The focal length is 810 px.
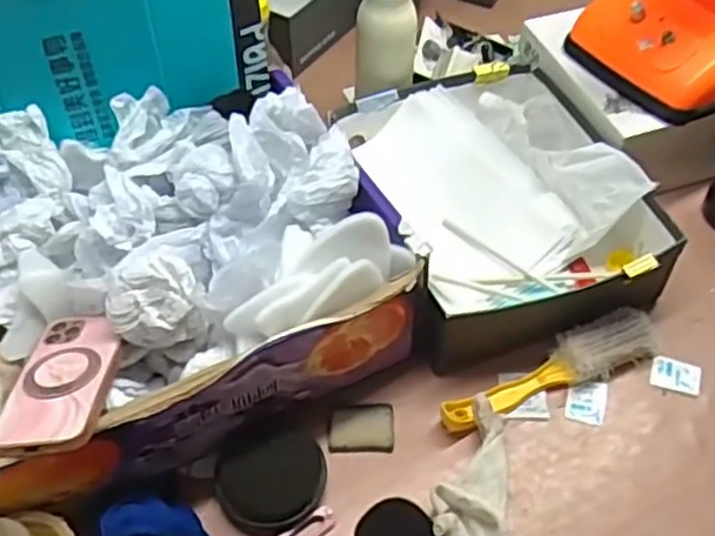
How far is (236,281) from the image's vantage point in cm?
64.7

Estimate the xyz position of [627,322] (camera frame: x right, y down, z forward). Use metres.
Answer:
(0.259, 0.052, 0.771)

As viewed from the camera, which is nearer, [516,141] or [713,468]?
[713,468]

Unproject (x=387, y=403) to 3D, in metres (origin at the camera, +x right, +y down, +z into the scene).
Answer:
(0.028, 0.127, 0.757)

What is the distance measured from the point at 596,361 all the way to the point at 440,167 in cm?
27.4

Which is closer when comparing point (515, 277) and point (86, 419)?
point (86, 419)

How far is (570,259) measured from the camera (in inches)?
32.76

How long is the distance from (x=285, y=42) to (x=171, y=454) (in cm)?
55.2

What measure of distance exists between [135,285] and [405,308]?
0.230 m

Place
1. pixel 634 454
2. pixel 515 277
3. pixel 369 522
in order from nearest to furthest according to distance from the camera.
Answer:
1. pixel 369 522
2. pixel 634 454
3. pixel 515 277

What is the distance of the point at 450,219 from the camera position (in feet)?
2.887

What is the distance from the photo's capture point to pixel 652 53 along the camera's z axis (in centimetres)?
83.4

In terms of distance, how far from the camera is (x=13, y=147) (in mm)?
710

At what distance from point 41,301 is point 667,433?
56.6 cm

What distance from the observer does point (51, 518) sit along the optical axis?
1.989ft

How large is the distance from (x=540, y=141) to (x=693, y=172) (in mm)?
176

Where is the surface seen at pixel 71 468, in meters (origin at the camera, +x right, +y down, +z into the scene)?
(-0.224, 0.157, 0.633)

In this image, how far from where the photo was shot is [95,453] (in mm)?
638

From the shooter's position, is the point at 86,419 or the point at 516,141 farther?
the point at 516,141

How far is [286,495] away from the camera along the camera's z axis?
0.687 metres

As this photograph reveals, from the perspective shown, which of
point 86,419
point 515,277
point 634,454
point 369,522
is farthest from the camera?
point 515,277

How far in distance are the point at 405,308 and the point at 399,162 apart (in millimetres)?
244

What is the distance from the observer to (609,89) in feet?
2.821
